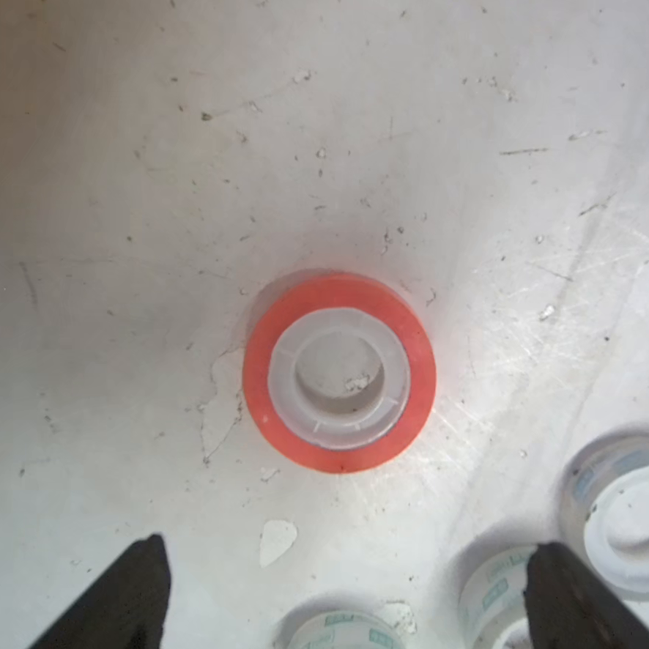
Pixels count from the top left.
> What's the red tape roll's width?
5.4 cm
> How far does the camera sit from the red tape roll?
13.8 cm
